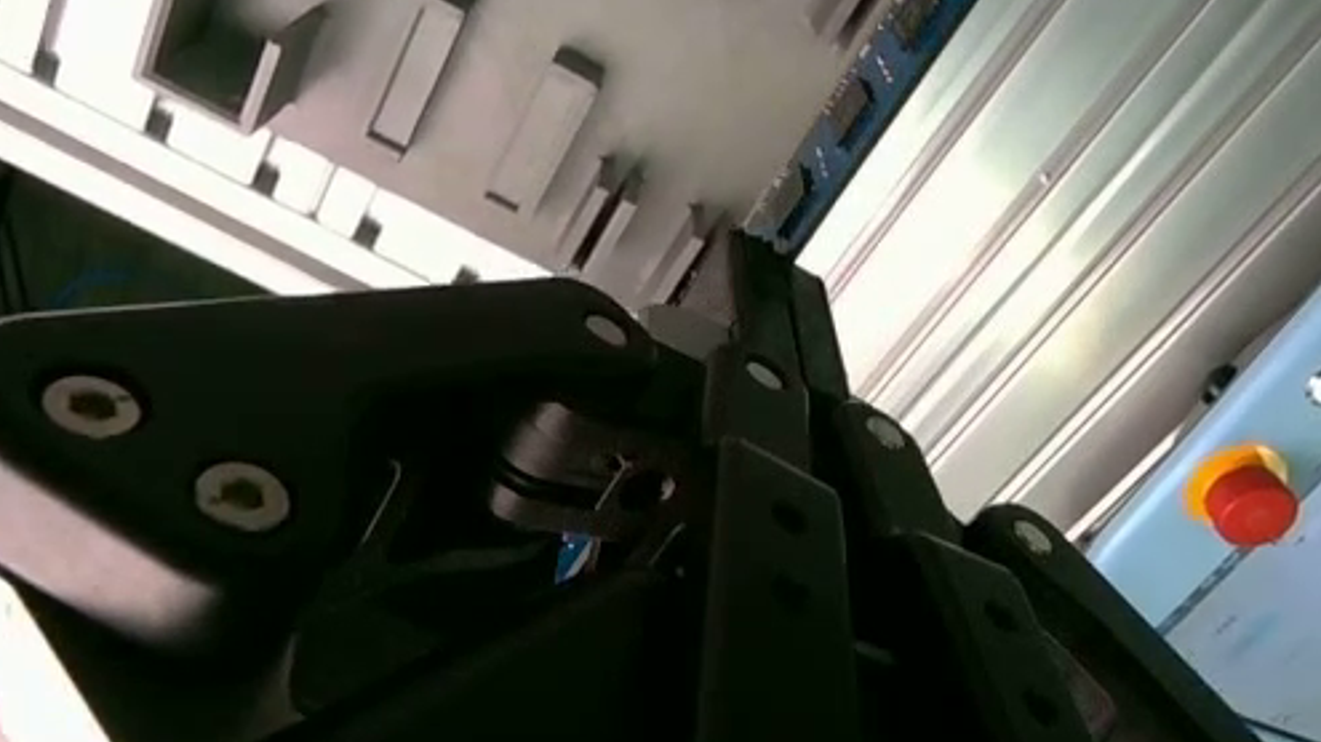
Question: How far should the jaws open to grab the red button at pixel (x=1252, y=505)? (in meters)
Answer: ~0.03 meters

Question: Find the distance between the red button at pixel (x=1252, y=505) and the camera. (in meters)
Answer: ~0.37 meters

